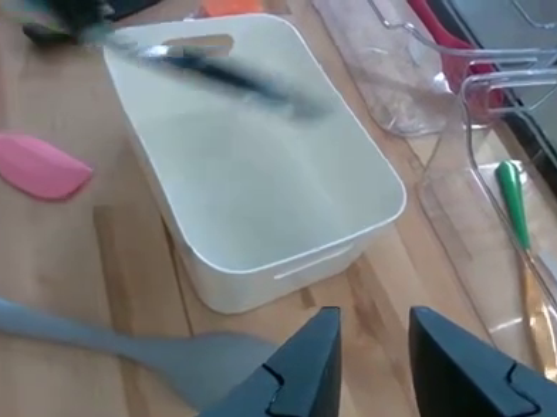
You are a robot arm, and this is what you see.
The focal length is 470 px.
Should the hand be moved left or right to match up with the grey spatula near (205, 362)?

Left

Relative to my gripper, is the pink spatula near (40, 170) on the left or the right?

Left

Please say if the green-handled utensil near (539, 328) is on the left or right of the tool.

Right

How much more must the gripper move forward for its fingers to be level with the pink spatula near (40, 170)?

0.222 m

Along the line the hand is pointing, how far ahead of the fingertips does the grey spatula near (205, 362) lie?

0.150 m

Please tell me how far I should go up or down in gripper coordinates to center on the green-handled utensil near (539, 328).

0.131 m down

